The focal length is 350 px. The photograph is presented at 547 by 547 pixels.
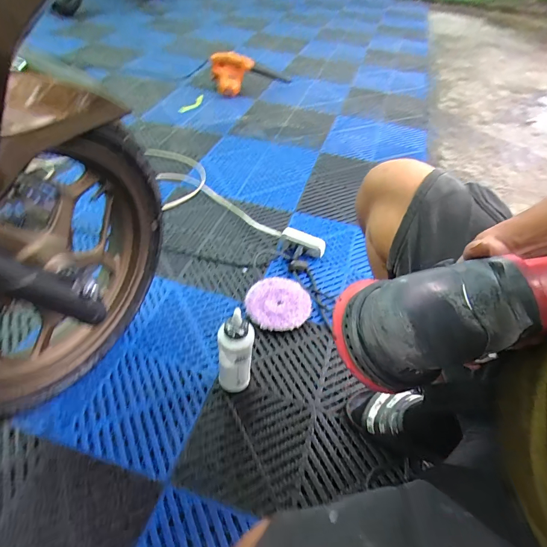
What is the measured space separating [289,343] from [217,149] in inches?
33.05

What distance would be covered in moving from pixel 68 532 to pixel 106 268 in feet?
1.346

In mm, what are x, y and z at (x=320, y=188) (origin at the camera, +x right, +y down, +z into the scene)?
(160, -288, 1187)

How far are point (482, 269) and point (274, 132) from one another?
133.2 centimetres

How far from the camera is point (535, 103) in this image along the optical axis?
1868 mm

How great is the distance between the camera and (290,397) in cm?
68.1

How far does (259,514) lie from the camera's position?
0.530 meters

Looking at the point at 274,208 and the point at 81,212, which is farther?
the point at 274,208

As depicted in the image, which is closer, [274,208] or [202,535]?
[202,535]

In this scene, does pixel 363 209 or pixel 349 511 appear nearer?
pixel 349 511

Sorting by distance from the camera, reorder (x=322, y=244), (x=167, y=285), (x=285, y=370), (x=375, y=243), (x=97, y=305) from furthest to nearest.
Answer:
(x=322, y=244) → (x=167, y=285) → (x=285, y=370) → (x=97, y=305) → (x=375, y=243)

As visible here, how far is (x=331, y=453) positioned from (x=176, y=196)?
840mm

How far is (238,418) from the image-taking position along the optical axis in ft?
2.097

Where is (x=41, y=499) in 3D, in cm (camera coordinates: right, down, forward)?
(-34.8, 33.9, 52.7)

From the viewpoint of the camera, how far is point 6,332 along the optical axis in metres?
0.735

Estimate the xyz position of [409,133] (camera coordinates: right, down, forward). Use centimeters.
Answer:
(58.7, -60.2, 151.0)

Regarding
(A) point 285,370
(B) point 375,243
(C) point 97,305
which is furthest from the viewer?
(A) point 285,370

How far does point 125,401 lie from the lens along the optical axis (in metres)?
0.646

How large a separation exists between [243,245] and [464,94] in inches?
63.15

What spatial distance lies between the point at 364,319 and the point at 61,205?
0.458 m

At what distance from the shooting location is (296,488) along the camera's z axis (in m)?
0.563

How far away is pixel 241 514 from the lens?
20.80 inches

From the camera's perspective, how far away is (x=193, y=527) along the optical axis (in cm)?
51.5
